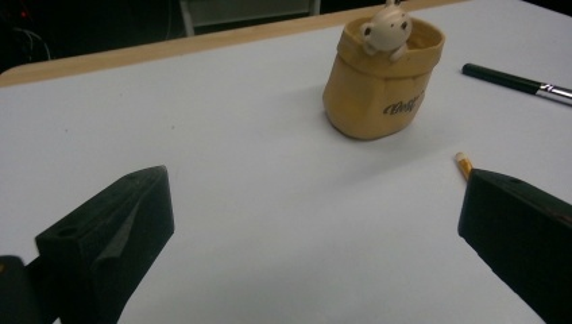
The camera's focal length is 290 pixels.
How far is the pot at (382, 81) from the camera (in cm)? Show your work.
Actual size: about 7.4 cm
Edge pixels: (335, 62), (424, 91)
Size in the image = sqrt((424 - 335)^2 + (91 - 62)^2) = 94 px
Depth = focal length * actual size / size in the image = 290 * 7.4 / 94 = 22.8 cm
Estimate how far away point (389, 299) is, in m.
0.157
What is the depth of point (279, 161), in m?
0.229
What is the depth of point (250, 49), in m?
0.365
